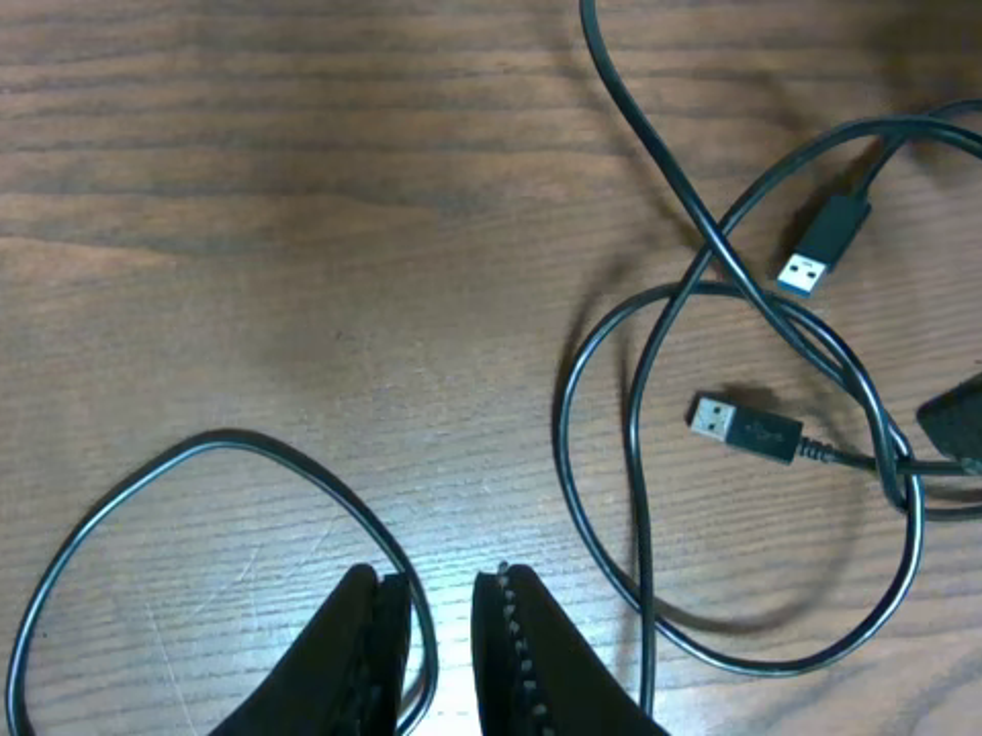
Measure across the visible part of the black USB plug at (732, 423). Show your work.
True size ≈ 3.7 cm
Opposite edges: (694, 411), (799, 444)
Size in the image = √((799 - 694)² + (444 - 411)²) = 110 px
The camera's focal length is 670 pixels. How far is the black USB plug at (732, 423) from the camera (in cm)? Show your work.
Depth = focal length × true size / size in the image = 670 × 3.7 / 110 = 22.5 cm
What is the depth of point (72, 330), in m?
0.212
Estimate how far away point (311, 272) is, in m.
0.220
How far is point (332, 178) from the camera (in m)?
0.221
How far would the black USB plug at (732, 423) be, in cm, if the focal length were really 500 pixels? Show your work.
Depth = focal length × true size / size in the image = 500 × 3.7 / 110 = 16.8 cm
